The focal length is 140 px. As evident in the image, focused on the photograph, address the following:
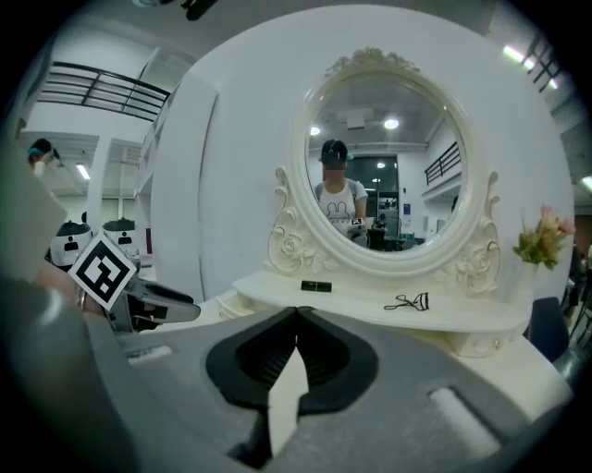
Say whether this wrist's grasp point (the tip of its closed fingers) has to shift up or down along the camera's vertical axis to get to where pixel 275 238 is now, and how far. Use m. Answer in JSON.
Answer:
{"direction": "up", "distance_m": 0.046}

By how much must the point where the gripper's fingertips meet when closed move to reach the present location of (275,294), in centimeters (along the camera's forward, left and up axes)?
(19.4, 4.3, -7.9)

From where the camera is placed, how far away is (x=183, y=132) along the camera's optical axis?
0.508 m

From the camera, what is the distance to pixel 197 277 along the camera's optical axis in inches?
26.76

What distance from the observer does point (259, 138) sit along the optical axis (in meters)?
0.471

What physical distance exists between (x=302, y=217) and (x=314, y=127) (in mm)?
302

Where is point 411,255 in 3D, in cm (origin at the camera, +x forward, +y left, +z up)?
(26.5, -26.0, -4.4)

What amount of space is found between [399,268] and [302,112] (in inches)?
20.30

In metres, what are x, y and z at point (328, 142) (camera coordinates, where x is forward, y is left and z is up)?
(0.369, -0.096, 0.284)

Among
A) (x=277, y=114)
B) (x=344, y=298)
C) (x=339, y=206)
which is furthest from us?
(x=277, y=114)

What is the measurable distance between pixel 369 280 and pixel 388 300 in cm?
6.7

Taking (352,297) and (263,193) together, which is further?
(263,193)

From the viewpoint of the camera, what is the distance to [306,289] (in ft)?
1.057

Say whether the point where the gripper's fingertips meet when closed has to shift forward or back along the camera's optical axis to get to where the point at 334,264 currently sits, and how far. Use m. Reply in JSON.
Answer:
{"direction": "forward", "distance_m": 0.245}

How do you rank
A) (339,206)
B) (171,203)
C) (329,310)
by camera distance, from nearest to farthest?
(329,310)
(339,206)
(171,203)

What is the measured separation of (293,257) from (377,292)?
0.239m

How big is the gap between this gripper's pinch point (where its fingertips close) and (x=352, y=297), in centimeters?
24.3

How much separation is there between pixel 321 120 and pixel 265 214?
367 millimetres

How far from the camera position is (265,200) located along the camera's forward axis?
0.476 metres

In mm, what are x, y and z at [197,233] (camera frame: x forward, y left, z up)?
(678, 555, 17)

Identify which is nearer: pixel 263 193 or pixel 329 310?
pixel 329 310

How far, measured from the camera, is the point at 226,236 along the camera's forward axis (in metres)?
0.585

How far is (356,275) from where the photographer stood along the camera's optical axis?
328 mm

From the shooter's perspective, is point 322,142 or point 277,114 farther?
point 277,114

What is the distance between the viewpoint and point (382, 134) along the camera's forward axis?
309 mm

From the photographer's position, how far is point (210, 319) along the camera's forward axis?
1.021ft

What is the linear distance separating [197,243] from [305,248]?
2.145 feet
